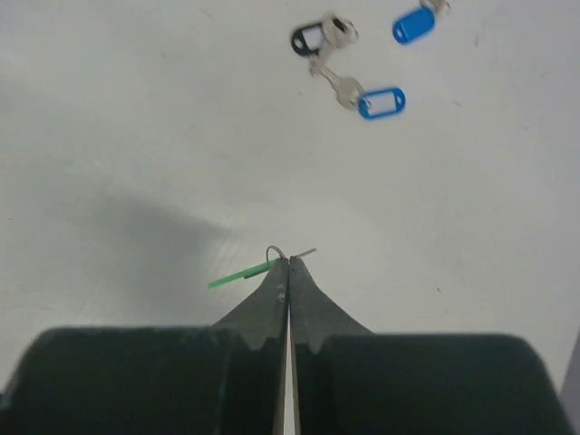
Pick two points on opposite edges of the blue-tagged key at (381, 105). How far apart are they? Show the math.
Physical size ≈ 2.1 cm
Opposite edges: (379, 90), (384, 116)
Apparent size = √((384 - 379)² + (116 - 90)²) = 26 px
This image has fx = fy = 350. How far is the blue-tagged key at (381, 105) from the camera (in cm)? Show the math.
Distance = focal length × physical size / apparent size = 350 × 2.1 / 26 = 28.3 cm
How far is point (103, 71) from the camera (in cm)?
21.8
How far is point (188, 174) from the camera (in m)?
0.238
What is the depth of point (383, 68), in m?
0.296
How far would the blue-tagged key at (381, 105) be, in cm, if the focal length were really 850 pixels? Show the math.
Distance = focal length × physical size / apparent size = 850 × 2.1 / 26 = 68.7 cm
